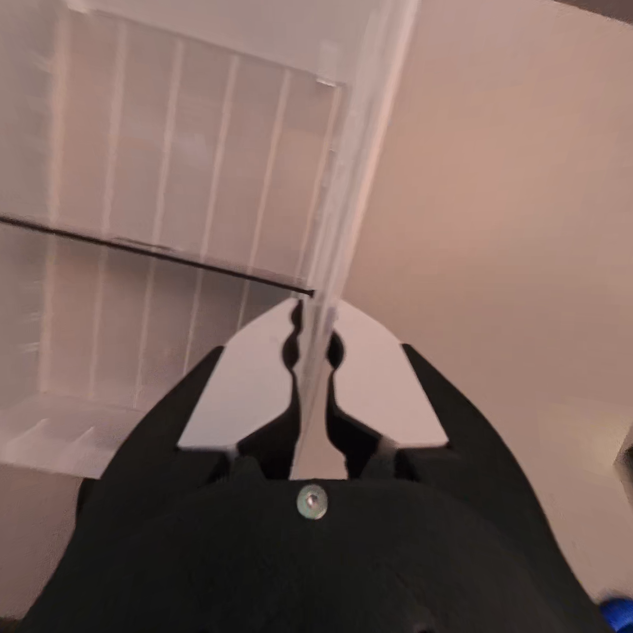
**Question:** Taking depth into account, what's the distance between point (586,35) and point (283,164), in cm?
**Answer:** Approx. 21.4 cm

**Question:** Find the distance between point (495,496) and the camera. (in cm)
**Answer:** Approx. 5.4 cm

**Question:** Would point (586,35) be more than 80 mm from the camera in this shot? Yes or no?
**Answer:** Yes

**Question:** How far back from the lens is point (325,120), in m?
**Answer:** Approx. 0.178 m

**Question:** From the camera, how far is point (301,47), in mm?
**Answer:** Approx. 170 mm

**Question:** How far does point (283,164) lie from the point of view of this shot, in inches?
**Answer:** Approx. 7.2 in

